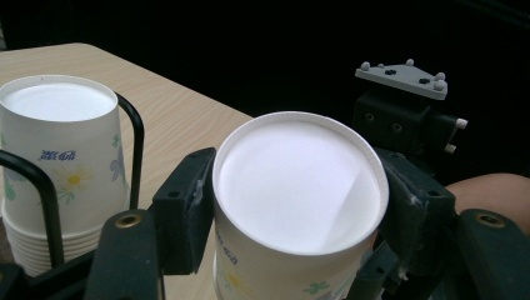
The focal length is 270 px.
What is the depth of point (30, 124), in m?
0.131
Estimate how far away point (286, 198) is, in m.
0.075
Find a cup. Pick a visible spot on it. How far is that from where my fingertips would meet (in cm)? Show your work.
Where the fingertips would meet: pixel (288, 168), depth: about 11.4 cm
Cup: pixel (300, 188), depth: about 7.7 cm
Ahead = object depth - fingertip depth = 7.7 - 11.4 = -3.7 cm
Right of the fingertips: about 0.0 cm
Down from the fingertips: about 0.3 cm
Total distance = sqrt(ahead^2 + right^2 + down^2) = sqrt((-3.7)^2 + 0.0^2 + 0.3^2) = 3.7 cm
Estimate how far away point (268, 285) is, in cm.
7.7
